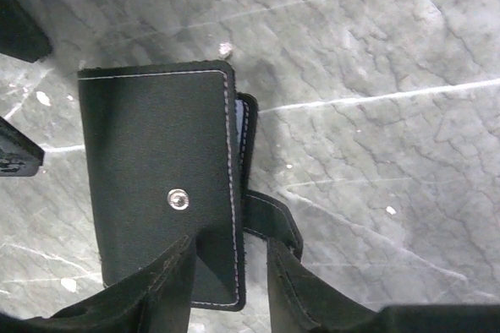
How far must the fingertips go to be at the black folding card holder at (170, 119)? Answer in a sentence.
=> The gap between the jaw tips and the black folding card holder at (170, 119) is about 5.4 centimeters.
